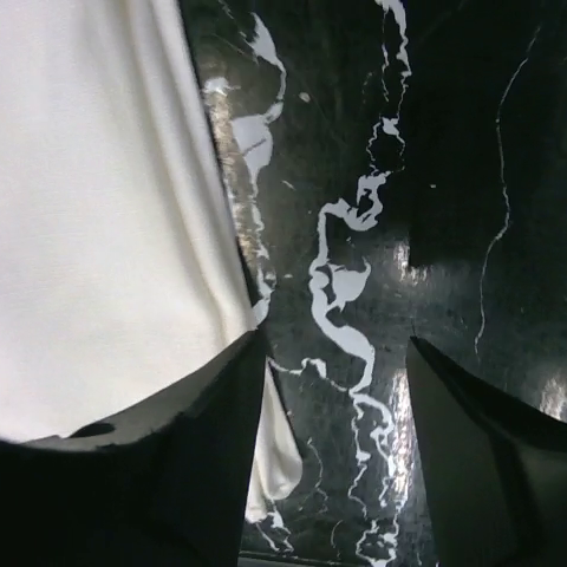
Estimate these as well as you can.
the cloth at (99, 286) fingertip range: 10.0 centimetres
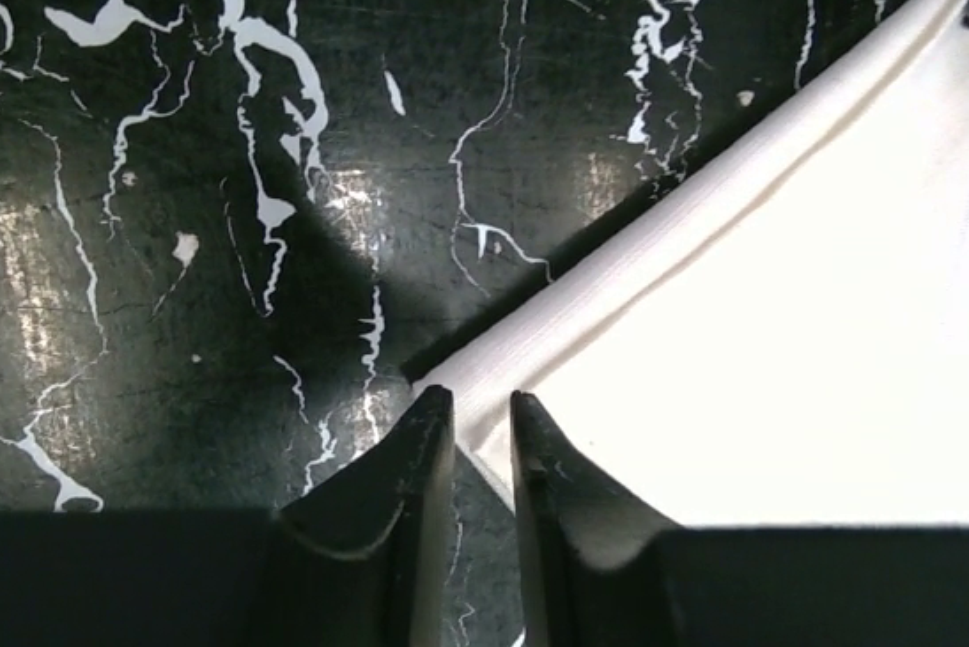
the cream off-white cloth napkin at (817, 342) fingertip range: 13.1 centimetres
